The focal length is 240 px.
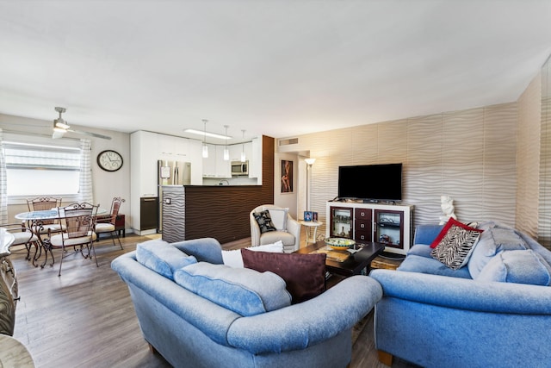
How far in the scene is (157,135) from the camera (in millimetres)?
5816

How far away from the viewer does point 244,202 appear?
5492 millimetres

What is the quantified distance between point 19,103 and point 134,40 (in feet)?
10.6

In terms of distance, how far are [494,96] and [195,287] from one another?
4517mm

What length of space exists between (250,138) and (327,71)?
13.2 ft

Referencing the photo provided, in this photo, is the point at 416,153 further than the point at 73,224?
Yes

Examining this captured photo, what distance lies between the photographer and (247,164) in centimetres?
689

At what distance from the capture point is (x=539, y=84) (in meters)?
2.63

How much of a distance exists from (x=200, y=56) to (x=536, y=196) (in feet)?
12.7

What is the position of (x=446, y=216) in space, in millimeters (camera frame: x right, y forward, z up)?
(2852, 3938, -546)

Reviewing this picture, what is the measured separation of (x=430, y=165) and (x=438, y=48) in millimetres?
2662

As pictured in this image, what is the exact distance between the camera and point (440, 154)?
4.17 metres

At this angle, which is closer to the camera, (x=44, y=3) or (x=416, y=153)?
(x=44, y=3)

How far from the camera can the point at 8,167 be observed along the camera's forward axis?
14.3ft

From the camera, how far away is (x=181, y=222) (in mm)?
4383

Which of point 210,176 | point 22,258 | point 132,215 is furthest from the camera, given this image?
point 210,176

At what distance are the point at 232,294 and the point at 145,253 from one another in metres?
0.87

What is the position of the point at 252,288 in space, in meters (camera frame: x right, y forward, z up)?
(-0.10, 1.03, -0.46)

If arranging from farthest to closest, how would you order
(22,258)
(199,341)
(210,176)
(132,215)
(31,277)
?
(210,176) > (132,215) > (22,258) > (31,277) > (199,341)

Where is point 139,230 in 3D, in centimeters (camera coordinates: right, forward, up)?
(-329, 568, -112)

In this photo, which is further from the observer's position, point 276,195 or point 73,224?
point 276,195

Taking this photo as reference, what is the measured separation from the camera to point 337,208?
4992mm

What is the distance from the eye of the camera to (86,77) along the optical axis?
107 inches
